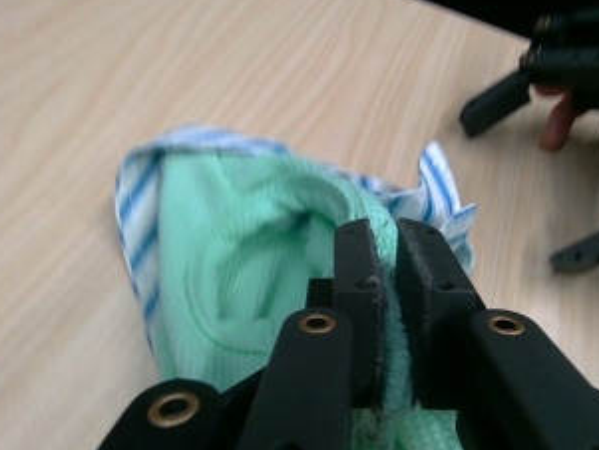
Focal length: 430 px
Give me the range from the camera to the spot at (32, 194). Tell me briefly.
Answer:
About 7.6 inches from the camera.
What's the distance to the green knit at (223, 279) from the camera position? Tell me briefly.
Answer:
About 6.6 inches from the camera.
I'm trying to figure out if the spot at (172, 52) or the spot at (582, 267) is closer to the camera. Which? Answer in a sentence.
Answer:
That's the spot at (582, 267).
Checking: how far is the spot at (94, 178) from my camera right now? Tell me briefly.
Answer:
Around 7.9 inches.
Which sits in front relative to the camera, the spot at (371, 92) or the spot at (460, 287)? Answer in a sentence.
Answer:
I'd say the spot at (460, 287).
